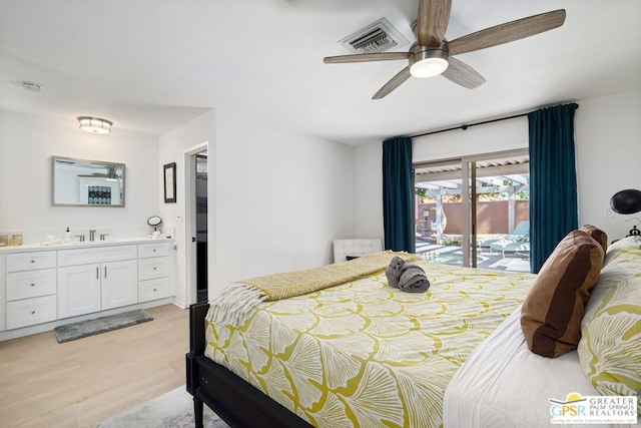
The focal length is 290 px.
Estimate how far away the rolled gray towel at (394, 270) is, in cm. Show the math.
Endpoints: (399, 256), (390, 286)
True size: about 22.4 cm
Size in pixels = sqrt((399 - 390)^2 + (286 - 256)^2) = 31 px
Depth = focal length * true size / size in pixels = 290 * 22.4 / 31 = 209.5 cm
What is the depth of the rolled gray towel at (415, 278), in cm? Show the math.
Endpoints: (398, 282), (429, 282)
True size: about 20.9 cm
Size in pixels = 429 - 398 = 31 px
Depth = focal length * true size / size in pixels = 290 * 20.9 / 31 = 195.5 cm
